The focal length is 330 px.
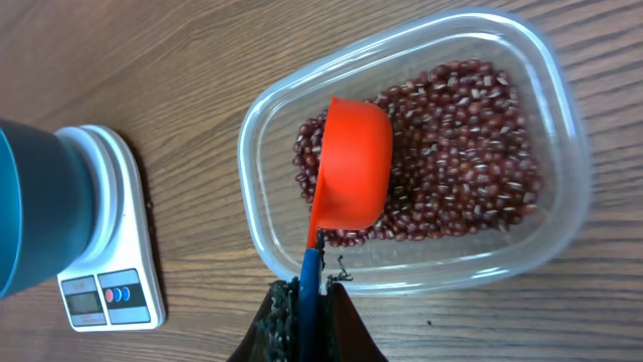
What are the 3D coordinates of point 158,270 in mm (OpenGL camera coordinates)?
(-163, -93, -330)

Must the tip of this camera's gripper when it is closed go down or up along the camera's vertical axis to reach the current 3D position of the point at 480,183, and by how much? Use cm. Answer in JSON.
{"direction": "up", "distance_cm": 3.3}

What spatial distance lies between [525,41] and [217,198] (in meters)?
0.251

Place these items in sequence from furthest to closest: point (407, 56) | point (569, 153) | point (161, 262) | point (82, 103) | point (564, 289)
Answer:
1. point (82, 103)
2. point (161, 262)
3. point (564, 289)
4. point (407, 56)
5. point (569, 153)

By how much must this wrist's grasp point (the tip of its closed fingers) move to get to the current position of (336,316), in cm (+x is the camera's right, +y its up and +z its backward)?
(0.4, 0.6, 2.6)

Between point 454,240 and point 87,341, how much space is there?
0.436 metres

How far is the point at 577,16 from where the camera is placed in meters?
0.177

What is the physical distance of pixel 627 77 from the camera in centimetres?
16.7

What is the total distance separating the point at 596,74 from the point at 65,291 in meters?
0.515

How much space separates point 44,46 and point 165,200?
313 mm

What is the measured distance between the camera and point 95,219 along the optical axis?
309 mm

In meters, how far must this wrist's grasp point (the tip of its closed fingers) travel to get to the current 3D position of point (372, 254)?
0.125

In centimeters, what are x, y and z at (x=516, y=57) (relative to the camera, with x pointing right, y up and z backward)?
(8.3, 5.1, -13.6)

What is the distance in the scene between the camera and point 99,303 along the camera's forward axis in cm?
34.5

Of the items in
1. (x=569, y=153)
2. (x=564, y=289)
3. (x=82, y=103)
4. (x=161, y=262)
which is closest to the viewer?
(x=569, y=153)

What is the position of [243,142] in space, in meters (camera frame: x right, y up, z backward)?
(-0.043, 0.021, -0.185)

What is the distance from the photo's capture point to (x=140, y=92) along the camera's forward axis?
0.344 metres

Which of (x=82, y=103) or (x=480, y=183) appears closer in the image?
(x=480, y=183)

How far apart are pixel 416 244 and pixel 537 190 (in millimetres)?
76

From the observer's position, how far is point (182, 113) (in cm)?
31.4

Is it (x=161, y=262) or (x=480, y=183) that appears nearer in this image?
(x=480, y=183)

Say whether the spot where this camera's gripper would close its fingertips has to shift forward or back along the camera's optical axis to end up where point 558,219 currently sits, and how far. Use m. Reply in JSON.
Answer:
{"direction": "forward", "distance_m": 0.030}

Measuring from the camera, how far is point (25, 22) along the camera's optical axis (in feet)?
1.500

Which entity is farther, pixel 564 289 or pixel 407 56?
pixel 564 289

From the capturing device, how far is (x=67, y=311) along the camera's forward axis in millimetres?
375

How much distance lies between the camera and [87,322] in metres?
0.359

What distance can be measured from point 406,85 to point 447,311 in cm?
14.2
